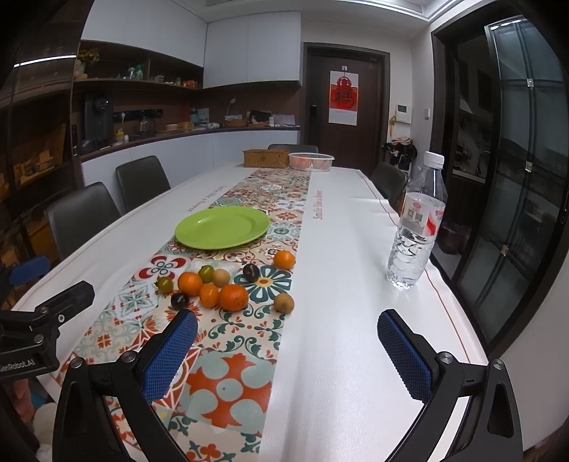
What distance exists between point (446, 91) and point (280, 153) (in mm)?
1639

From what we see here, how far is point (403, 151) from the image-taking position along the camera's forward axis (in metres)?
1.836

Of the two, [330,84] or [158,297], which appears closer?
[158,297]

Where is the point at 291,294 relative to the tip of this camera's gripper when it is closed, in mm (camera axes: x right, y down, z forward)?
(5, 37, 190)

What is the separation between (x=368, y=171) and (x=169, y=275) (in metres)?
2.574

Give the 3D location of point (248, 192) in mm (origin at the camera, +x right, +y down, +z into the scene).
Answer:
(-142, -190, 767)

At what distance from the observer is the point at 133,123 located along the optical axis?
128.2 cm

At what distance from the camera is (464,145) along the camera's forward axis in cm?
166.1

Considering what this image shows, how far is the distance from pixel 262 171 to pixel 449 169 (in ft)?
5.485

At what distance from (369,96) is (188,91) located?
6.619 ft

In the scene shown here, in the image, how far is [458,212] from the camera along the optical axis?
1.731 m

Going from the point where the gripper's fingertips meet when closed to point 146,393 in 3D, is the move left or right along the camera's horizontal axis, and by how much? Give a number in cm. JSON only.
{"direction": "left", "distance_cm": 5.0}

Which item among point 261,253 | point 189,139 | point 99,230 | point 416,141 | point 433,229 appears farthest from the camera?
point 416,141

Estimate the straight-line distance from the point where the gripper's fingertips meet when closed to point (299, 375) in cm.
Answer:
13.0

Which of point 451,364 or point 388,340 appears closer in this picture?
point 451,364

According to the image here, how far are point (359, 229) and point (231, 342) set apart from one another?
1.320ft

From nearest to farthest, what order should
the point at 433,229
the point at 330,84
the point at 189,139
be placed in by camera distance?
the point at 433,229 < the point at 189,139 < the point at 330,84

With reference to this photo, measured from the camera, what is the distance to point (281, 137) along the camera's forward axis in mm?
1975

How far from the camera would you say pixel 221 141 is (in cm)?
203.0

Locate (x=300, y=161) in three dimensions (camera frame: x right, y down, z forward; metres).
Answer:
(0.067, -0.453, 1.139)

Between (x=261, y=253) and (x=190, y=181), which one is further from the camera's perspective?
(x=190, y=181)

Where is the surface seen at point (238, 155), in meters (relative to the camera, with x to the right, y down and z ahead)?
(-0.507, -0.925, 2.092)

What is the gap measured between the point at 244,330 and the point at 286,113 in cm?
235.1

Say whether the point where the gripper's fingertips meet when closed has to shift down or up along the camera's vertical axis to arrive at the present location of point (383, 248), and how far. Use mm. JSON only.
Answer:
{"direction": "up", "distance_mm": 29}

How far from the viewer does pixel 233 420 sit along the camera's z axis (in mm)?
154

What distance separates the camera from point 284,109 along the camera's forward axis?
6.683ft

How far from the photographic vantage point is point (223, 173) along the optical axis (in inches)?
41.73
